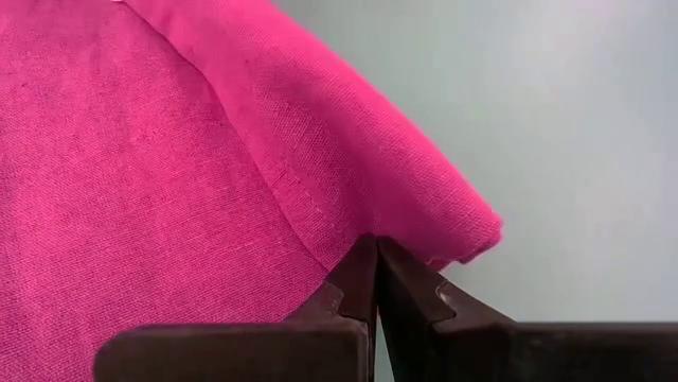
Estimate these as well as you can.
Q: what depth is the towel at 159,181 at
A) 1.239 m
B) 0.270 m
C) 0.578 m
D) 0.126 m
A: D) 0.126 m
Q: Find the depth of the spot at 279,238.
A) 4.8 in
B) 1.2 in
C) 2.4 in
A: A) 4.8 in
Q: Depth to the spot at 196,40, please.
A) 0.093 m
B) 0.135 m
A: B) 0.135 m
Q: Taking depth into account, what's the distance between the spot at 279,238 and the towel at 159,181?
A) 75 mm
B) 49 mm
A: B) 49 mm
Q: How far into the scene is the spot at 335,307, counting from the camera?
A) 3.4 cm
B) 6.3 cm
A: B) 6.3 cm
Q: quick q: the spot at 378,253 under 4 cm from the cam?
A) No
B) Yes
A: A) No
